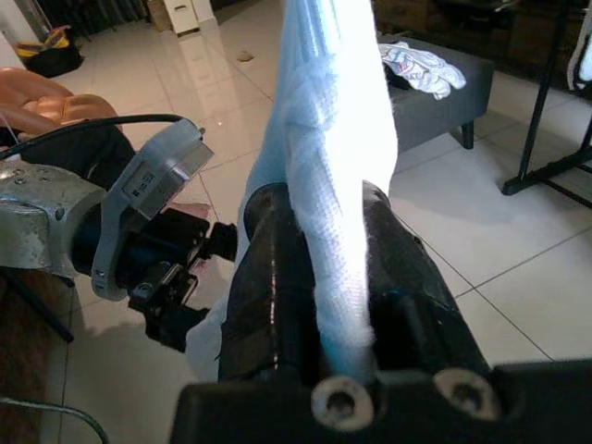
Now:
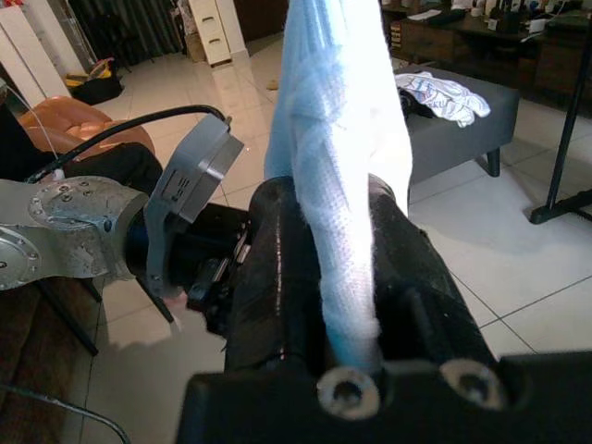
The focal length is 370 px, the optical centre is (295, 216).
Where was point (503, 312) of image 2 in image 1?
[477, 281]
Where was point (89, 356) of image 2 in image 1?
[64, 343]
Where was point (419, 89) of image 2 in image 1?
[396, 60]
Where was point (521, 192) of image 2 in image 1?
[493, 164]
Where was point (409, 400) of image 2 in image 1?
on the gripper
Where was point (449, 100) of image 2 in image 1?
[425, 71]
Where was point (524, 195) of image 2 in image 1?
[496, 167]
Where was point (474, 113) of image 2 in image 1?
[450, 85]
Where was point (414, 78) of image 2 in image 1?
[391, 48]
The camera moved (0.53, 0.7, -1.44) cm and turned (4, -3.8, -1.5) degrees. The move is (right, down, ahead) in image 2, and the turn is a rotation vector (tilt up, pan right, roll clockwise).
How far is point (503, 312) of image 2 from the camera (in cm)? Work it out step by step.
Same point in image 1: (477, 281)
Lens distortion: small
Without the rotation = (477, 281) rotated by (-4, 3.8, 1.5) degrees = (510, 316)
Shift in x = 510 − 503 = 7 px, too small to triangulate
Depth ≈ 89.4 cm
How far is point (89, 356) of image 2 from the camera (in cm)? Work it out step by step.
Same point in image 1: (64, 343)
Lens distortion: small
Without the rotation = (64, 343) rotated by (-4, 3.8, 1.5) degrees = (88, 361)
Shift in y = 361 − 356 = 5 px, too small to triangulate
Depth ≈ 99.8 cm
